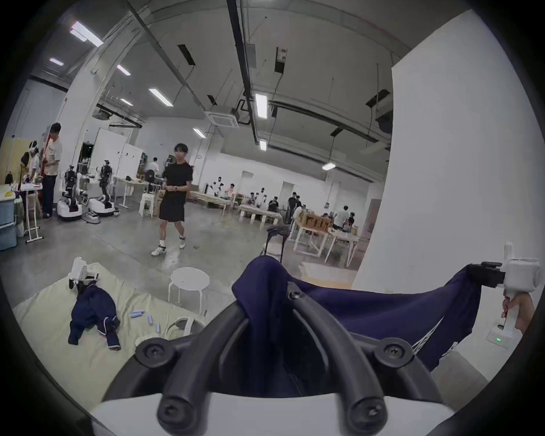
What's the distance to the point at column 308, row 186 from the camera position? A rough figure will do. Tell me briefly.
Somewhere near 7.1m.
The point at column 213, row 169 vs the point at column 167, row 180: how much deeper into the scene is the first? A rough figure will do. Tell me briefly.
The point at column 213, row 169 sits 4.8m further back.
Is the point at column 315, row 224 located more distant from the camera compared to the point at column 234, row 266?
Yes
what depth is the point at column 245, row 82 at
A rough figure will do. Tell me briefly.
The depth is 2.9m.
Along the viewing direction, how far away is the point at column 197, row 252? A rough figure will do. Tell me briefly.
Estimated at 2.6m.
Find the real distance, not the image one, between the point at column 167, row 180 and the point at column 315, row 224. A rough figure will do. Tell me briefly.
Estimated: 3.4m.
